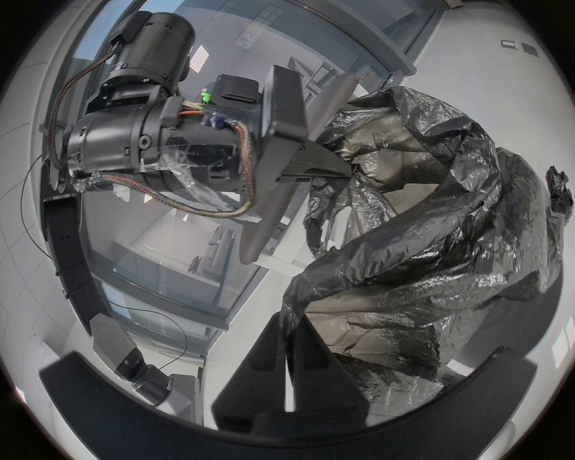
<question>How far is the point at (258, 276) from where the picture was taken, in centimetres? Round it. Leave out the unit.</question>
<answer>136</answer>
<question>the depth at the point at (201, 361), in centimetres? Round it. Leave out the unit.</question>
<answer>209</answer>
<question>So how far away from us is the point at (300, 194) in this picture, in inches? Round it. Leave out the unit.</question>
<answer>10</answer>
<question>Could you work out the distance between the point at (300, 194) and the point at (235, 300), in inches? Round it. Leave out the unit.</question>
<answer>66</answer>
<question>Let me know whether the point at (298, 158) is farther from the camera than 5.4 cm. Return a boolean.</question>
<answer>True</answer>
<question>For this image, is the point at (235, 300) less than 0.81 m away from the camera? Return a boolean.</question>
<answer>False</answer>
